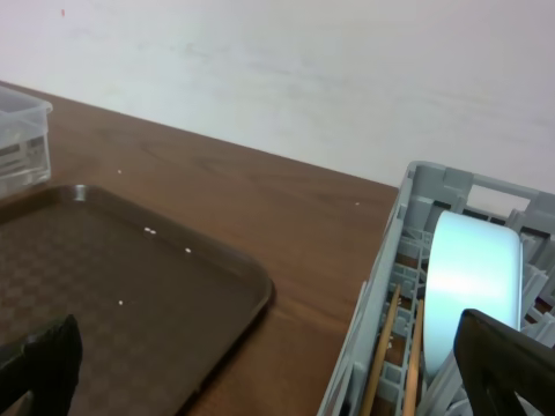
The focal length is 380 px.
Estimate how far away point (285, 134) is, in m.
0.634
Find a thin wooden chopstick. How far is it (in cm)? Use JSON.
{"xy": [390, 321], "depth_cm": 31.8}
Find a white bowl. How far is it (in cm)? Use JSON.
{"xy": [474, 267], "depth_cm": 22.5}
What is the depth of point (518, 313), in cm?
21.6
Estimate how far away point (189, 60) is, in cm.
64.4
